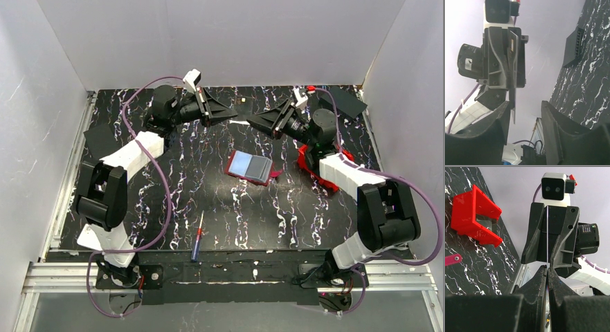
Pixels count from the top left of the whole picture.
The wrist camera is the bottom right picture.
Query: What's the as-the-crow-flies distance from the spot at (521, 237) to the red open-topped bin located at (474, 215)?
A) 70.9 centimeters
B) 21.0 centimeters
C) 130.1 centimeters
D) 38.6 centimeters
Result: D) 38.6 centimeters
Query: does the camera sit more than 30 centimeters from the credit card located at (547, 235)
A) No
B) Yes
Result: A) No
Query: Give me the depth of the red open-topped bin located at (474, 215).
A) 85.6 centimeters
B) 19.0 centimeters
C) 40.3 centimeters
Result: C) 40.3 centimeters
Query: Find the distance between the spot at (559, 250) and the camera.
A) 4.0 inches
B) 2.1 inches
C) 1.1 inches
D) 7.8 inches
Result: D) 7.8 inches
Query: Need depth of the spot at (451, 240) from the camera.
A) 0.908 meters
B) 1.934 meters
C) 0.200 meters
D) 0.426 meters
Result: D) 0.426 meters
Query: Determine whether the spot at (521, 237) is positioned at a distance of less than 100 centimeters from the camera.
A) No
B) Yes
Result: B) Yes
